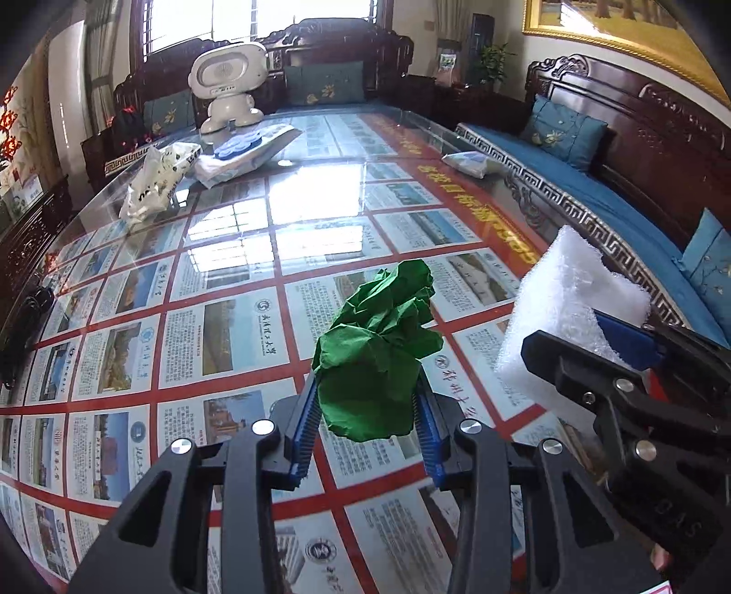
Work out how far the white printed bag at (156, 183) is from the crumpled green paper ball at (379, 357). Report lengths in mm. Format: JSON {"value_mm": 377}
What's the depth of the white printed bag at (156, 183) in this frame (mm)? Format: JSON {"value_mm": 269}
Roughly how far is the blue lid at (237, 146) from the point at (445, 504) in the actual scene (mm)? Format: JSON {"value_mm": 497}
